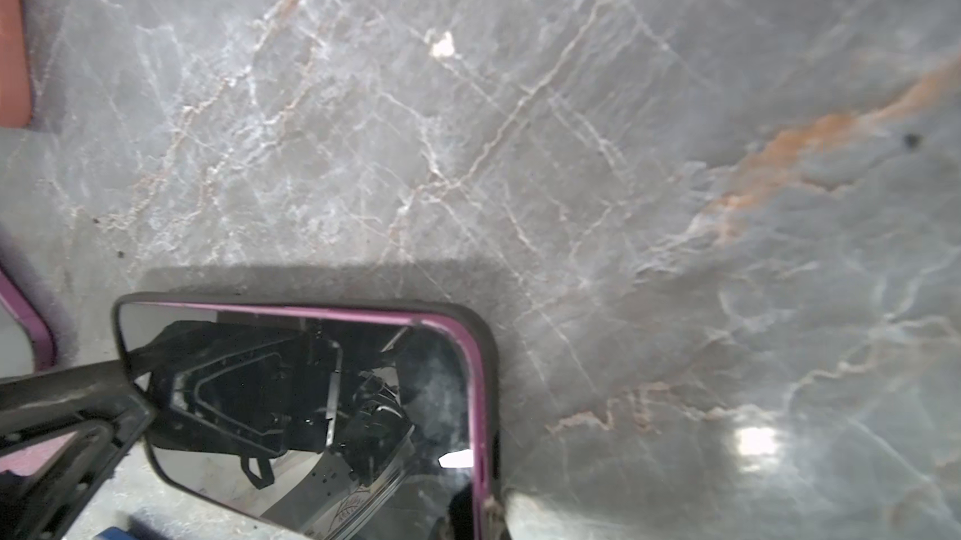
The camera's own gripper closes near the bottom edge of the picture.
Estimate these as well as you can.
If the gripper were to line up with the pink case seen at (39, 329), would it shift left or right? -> left
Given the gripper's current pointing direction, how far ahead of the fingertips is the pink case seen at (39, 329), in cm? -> 10.2 cm
